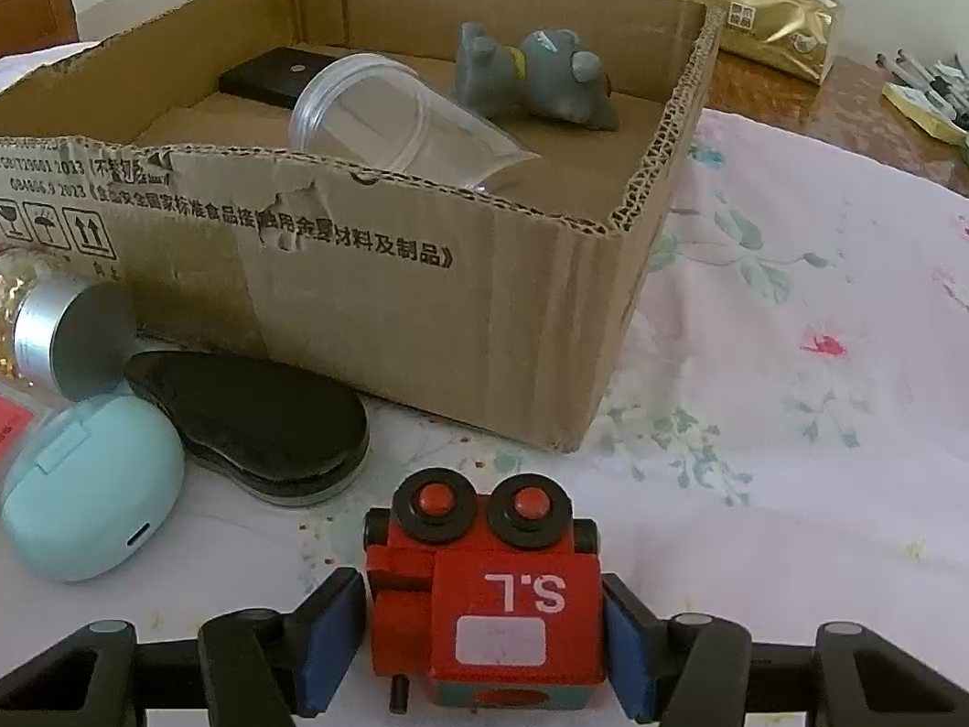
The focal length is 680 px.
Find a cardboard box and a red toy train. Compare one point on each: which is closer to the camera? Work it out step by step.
Cardboard box: at (483, 311), depth ≈ 15.5 cm
Red toy train: at (489, 588), depth ≈ 12.6 cm
Comparison: 12.6 < 15.5
Closer to the camera: red toy train
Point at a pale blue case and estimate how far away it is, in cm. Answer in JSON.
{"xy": [91, 485], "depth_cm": 15.8}
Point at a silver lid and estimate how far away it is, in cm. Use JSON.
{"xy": [77, 328], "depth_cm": 17.6}
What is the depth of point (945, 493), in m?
0.186
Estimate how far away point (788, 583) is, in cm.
16.7
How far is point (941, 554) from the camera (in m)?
0.172
